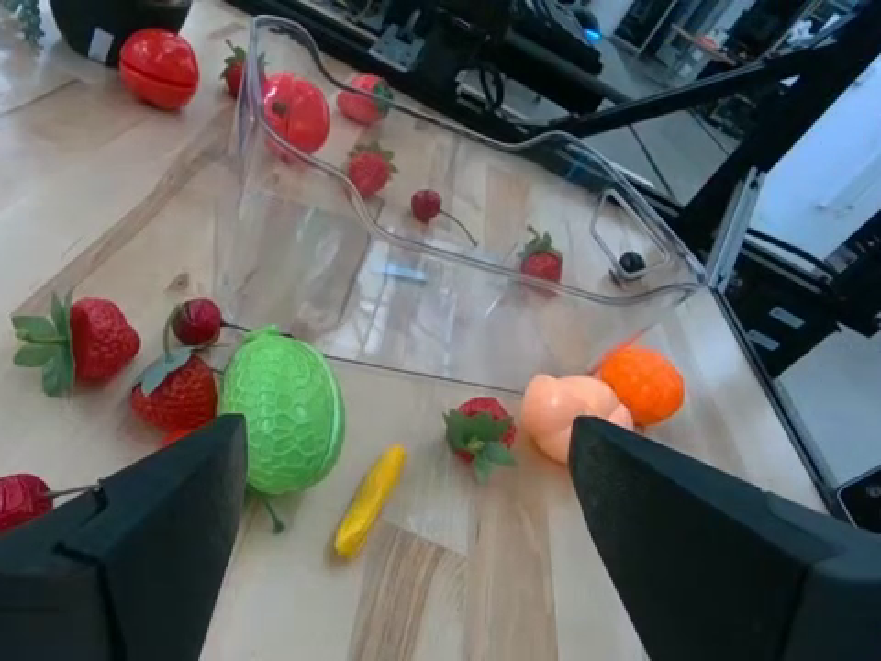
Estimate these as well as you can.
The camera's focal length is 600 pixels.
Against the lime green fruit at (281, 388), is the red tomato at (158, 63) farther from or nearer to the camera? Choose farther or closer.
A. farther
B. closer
A
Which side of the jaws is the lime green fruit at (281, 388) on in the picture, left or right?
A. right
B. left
B
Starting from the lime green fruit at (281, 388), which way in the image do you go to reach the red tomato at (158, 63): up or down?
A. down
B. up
B
